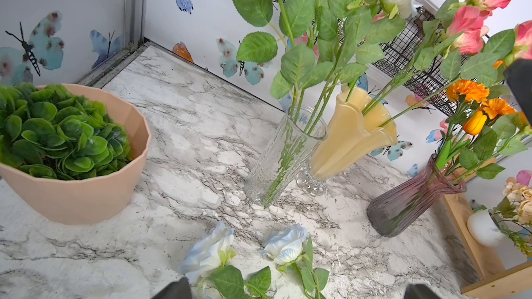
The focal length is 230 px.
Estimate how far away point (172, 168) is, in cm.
41.8
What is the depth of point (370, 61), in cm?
34.2
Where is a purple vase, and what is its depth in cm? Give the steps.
Pixel: (394, 209)
Opposite edges: (375, 228), (444, 176)
Size in the image = sqrt((444 - 375)**2 + (228 - 176)**2) = 86 px
True size ~ 19.9 cm
Depth = focal length * true size / size in the image = 230 * 19.9 / 86 = 53.2 cm
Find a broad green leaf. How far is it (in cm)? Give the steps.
Pixel: (257, 48)
Opposite edges: (240, 44), (277, 49)
Size in the image = sqrt((277 - 240)**2 + (49 - 44)**2) = 37 px
True size ~ 4.4 cm
Depth = focal length * true size / size in the image = 230 * 4.4 / 37 = 27.4 cm
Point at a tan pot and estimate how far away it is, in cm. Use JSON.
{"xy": [72, 202], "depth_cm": 25.4}
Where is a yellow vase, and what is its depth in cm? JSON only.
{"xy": [356, 135], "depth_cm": 40.9}
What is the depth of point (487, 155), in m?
0.487
